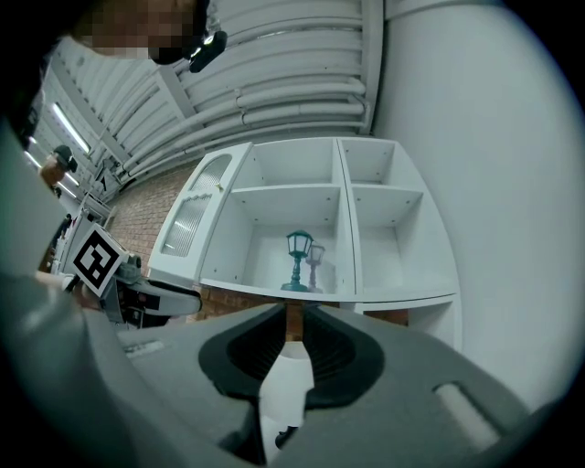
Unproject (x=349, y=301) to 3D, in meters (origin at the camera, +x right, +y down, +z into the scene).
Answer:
(0.119, 0.150, 0.264)

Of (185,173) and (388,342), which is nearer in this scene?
(388,342)

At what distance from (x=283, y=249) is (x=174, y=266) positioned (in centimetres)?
42.0

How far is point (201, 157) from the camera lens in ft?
4.63

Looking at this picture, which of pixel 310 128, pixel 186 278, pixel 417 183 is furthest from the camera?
pixel 310 128

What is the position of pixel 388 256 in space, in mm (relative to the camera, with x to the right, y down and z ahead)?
(398, 108, 514)

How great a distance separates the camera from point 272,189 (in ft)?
1.48

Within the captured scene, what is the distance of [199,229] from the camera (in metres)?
0.39

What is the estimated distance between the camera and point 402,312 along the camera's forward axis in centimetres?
46.8

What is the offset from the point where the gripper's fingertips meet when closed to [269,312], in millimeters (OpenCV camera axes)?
(-11, 5, -17)

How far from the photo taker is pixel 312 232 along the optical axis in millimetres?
617

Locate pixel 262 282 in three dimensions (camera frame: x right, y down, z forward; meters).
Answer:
(-0.130, 0.218, 0.550)

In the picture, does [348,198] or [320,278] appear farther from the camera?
[320,278]

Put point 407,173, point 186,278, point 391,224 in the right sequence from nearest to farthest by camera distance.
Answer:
point 186,278 → point 407,173 → point 391,224

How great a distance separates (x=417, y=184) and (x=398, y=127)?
67.9 centimetres

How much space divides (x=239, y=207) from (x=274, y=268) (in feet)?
0.96

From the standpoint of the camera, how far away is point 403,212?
462 millimetres

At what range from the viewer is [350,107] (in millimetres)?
836

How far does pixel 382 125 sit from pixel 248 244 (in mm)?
1445

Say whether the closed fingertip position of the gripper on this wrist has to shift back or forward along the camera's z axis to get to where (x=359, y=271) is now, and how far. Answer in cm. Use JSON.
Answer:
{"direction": "forward", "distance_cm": 18.2}

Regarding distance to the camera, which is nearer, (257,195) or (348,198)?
(348,198)

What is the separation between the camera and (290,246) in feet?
1.34

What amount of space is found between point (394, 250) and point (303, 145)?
2.102 feet

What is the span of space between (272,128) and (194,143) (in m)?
0.98

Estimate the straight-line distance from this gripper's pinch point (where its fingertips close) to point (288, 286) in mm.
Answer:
262

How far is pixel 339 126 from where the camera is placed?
1136mm

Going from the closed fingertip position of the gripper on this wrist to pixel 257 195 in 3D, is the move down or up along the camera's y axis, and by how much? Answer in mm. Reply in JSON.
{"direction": "up", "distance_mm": 182}
